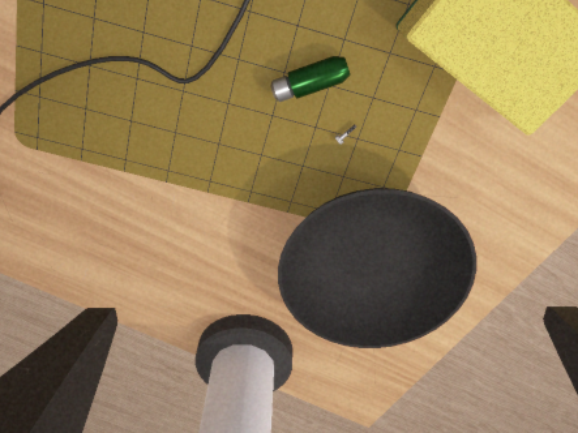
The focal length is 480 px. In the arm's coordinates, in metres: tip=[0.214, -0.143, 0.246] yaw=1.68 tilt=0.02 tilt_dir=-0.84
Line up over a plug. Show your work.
Plug: pixel (311, 78)
Spot straight below the gripper: (310, 77)
Error right in the picture ≈ 0.000 m
Error up in the picture ≈ -0.001 m
Picture right, in the arm's axes = (cos(yaw), sin(yaw)) = (cos(1.68), sin(1.68)) = (-0.109, 0.994)
Picture up, in the arm's axes = (-sin(yaw), cos(yaw)) = (-0.994, -0.109)
Move = error right · picture right + error up · picture up = 0.000 · (-0.109, 0.994) + (-0.001) · (-0.994, -0.109) = (0.001, 0.000) m
Goal = tip + move = (0.214, -0.143) + (0.001, 0.000) = (0.215, -0.143) m
Distance to move = √(0.001² + 0.000²) = 0.001 m
Lined up already (within 0.02 m)? 0.001 < 0.02, so yes
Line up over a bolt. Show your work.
Bolt: pixel (346, 133)
Spot straight below the gripper: (310, 77)
Error right in the picture ≈ 0.027 m
Error up in the picture ≈ -0.045 m
Picture right, in the arm's axes = (cos(yaw), sin(yaw)) = (cos(1.68), sin(1.68)) = (-0.109, 0.994)
Picture up, in the arm's axes = (-sin(yaw), cos(yaw)) = (-0.994, -0.109)
Move = error right · picture right + error up · picture up = 0.027 · (-0.109, 0.994) + (-0.045) · (-0.994, -0.109) = (0.042, 0.032) m
Goal = tip + move = (0.214, -0.143) + (0.042, 0.032) = (0.256, -0.111) m
Distance to move = √(0.042² + 0.032²) = 0.053 m
Lined up already (within 0.02 m)? 0.053 ≥ 0.02, so no
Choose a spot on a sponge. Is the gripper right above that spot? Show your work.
Sponge: pixel (504, 31)
Spot straight below the gripper: (310, 77)
Error right in the picture ≈ 0.112 m
Error up in the picture ≈ 0.033 m
Picture right, in the arm's axes = (cos(yaw), sin(yaw)) = (cos(1.68), sin(1.68)) = (-0.109, 0.994)
Picture up, in the arm's axes = (-sin(yaw), cos(yaw)) = (-0.994, -0.109)
Move = error right · picture right + error up · picture up = 0.112 · (-0.109, 0.994) + 0.033 · (-0.994, -0.109) = (-0.045, 0.108) m
Goal = tip + move = (0.214, -0.143) + (-0.045, 0.108) = (0.169, -0.035) m
Distance to move = √((-0.045)² + 0.108²) = 0.117 m
Lined up (within 0.02 m)? 0.117 ≥ 0.02, so no
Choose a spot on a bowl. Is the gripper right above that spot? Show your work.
Bowl: pixel (377, 268)
Spot straight below the gripper: (310, 77)
Error right in the picture ≈ 0.059 m
Error up in the picture ≈ -0.167 m
Picture right, in the arm's axes = (cos(yaw), sin(yaw)) = (cos(1.68), sin(1.68)) = (-0.109, 0.994)
Picture up, in the arm's axes = (-sin(yaw), cos(yaw)) = (-0.994, -0.109)
Move = error right · picture right + error up · picture up = 0.059 · (-0.109, 0.994) + (-0.167) · (-0.994, -0.109) = (0.160, 0.077) m
Goal = tip + move = (0.214, -0.143) + (0.160, 0.077) = (0.374, -0.066) m
Distance to move = √(0.160² + 0.077²) = 0.178 m
Lined up (within 0.02 m)? 0.178 ≥ 0.02, so no
